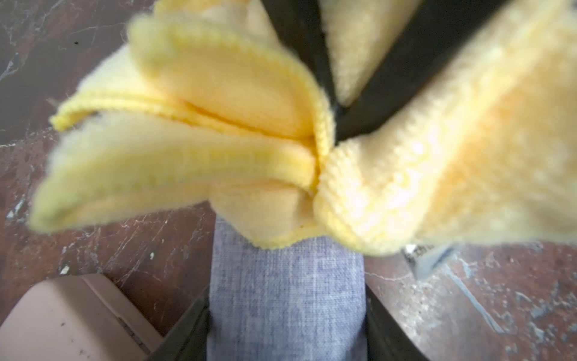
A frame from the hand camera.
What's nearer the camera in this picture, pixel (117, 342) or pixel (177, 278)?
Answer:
pixel (117, 342)
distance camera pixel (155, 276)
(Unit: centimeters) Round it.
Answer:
12
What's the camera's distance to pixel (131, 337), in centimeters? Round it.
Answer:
10
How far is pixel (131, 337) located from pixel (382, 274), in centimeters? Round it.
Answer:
13
